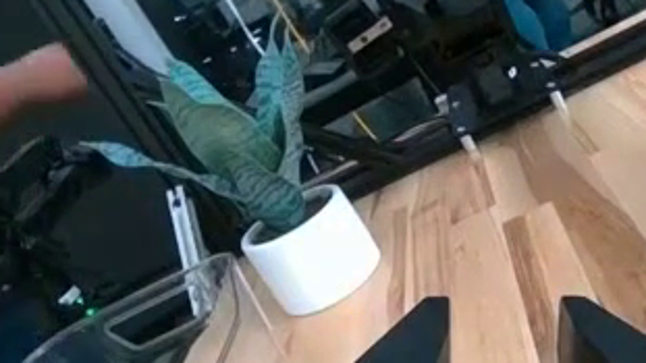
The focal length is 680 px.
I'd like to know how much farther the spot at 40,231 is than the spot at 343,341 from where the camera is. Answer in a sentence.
Compared with the spot at 343,341, the spot at 40,231 is farther from the lens by 13.5 in.
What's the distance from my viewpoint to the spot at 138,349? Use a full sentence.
The distance between the camera and the spot at 138,349 comes out to 21.5 in.
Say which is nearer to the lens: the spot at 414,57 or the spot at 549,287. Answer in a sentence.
Between the spot at 549,287 and the spot at 414,57, the nearer to the camera turns out to be the spot at 549,287.
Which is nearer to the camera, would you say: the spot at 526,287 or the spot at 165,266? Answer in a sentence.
The spot at 526,287 and the spot at 165,266 differ in depth, and the closer of them is the spot at 526,287.
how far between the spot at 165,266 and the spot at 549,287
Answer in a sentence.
A straight line from the spot at 165,266 to the spot at 549,287 would be 20.6 in long.
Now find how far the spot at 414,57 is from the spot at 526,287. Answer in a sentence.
The spot at 526,287 and the spot at 414,57 are 10.2 in apart.
